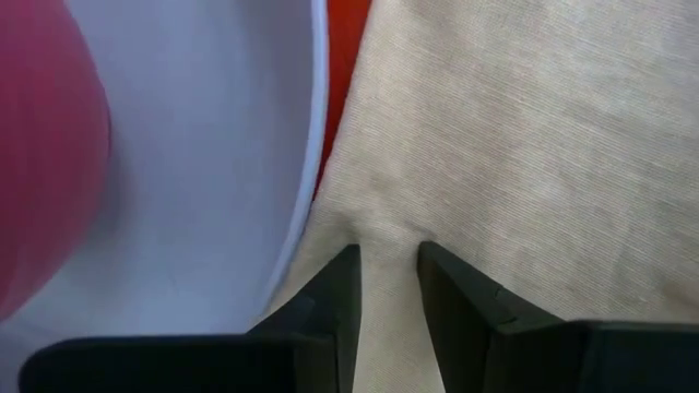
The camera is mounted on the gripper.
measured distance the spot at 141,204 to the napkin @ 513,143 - 13 cm.
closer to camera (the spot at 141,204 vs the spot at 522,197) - The spot at 522,197.
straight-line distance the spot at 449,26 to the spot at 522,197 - 5 cm.
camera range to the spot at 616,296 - 10 cm.
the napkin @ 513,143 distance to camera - 10 cm.
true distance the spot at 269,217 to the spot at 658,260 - 11 cm.
